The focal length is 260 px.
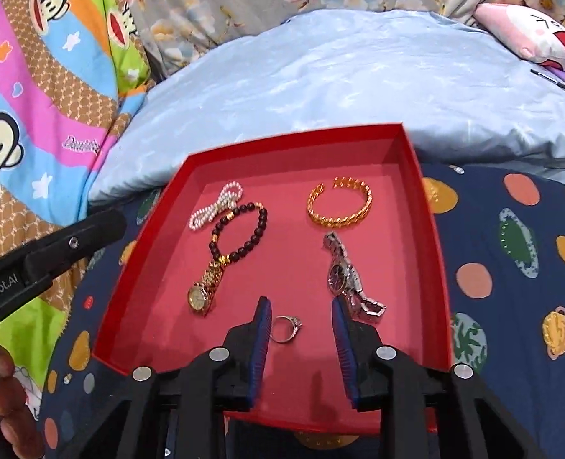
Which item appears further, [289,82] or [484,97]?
[289,82]

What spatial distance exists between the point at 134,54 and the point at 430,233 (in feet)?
3.359

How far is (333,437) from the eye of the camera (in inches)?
4.60

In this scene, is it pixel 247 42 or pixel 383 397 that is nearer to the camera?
pixel 383 397

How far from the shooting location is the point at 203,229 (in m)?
0.266

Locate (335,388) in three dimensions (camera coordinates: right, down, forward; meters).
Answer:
(0.032, 0.100, 0.138)

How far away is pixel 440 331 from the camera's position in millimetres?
109

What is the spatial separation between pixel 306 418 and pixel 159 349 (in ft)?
0.449

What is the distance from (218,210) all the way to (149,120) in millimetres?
397

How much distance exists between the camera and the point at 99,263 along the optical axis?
0.305 m

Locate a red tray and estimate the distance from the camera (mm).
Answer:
(433,253), 132 mm

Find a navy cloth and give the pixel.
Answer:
[530,294]

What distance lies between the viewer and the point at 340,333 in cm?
9.6

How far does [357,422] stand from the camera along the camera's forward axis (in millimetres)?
119

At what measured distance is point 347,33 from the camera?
58.0 cm

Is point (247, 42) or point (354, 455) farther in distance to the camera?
point (247, 42)

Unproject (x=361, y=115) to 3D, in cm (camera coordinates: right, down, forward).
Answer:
(8.6, -13.0, 26.3)

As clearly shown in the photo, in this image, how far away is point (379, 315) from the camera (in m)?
0.154

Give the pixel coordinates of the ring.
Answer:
(285, 328)

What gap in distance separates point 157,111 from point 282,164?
1.429ft
